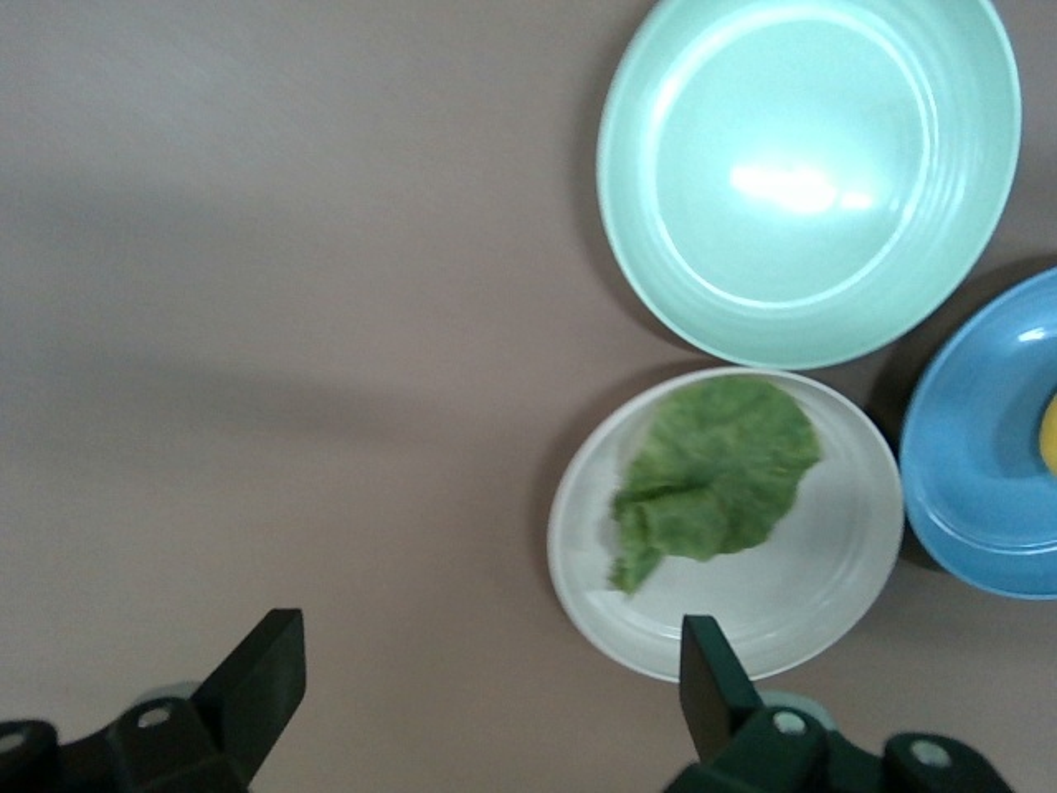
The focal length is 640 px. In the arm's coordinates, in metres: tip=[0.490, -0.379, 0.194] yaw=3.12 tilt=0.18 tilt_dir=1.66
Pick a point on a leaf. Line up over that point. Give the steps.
Leaf: pixel (720, 463)
Spot straight below the gripper: (507, 418)
Gap right in the image ≈ 0.119 m
Gap up in the image ≈ -0.025 m
Image right, in the arm's axes = (cos(yaw), sin(yaw)) = (cos(3.12), sin(3.12)) = (-1.000, 0.022)
Image up, in the arm's axes = (-sin(yaw), cos(yaw)) = (-0.022, -1.000)
Move = gap right * image right + gap up * image up = 0.119 * (-1.000, 0.022) + (-0.025) * (-0.022, -1.000) = (-0.118, 0.028) m
Goal = tip + move = (0.490, -0.379) + (-0.118, 0.028) = (0.372, -0.351) m
Length of the move = sqrt((-0.118)^2 + 0.028^2) = 0.121 m
Lined up before the move (within 0.02 m)? 0.121 >= 0.02, so no
